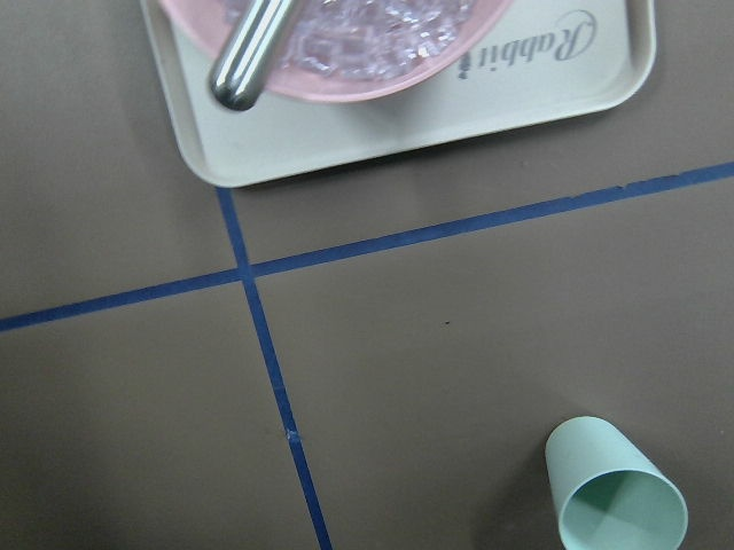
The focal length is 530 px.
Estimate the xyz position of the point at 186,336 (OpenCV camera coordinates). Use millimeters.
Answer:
(-138, 45, 408)

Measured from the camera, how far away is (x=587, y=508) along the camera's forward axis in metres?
0.378

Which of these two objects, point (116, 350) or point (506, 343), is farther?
point (116, 350)

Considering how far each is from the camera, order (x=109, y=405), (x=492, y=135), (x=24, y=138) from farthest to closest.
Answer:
(x=109, y=405) → (x=24, y=138) → (x=492, y=135)

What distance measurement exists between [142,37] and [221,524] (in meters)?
0.381

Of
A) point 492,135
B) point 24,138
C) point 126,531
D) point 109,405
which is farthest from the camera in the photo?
point 126,531

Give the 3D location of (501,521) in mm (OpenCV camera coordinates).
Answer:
(107, 195, 425)

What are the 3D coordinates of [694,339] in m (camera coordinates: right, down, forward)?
(0.231, 0.044, 0.377)

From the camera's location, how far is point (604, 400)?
39.4 cm

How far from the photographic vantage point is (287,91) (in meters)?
0.262

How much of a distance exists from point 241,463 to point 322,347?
0.123 metres

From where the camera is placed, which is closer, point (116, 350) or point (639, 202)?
point (639, 202)

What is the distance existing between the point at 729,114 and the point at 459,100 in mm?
173

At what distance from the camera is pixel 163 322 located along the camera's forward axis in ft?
1.333

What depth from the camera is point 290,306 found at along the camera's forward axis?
0.395 meters

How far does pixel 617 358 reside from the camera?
1.261 feet

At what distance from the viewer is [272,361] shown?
407 mm

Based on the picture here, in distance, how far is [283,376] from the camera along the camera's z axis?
0.409 meters

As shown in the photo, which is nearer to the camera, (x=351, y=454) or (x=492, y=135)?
(x=492, y=135)

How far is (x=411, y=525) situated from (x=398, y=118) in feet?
1.041

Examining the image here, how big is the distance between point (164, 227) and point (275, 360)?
0.419ft

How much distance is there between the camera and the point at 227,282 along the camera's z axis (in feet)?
1.294

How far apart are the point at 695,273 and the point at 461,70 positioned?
21.1 cm
